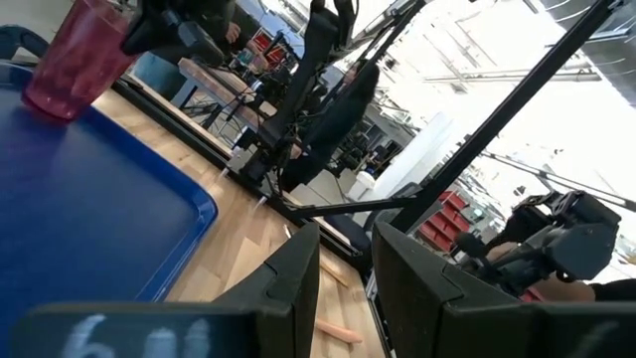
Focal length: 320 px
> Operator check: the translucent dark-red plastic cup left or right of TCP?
From what I can see, left.
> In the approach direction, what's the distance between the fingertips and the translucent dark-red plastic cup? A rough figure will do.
It's 32 cm.
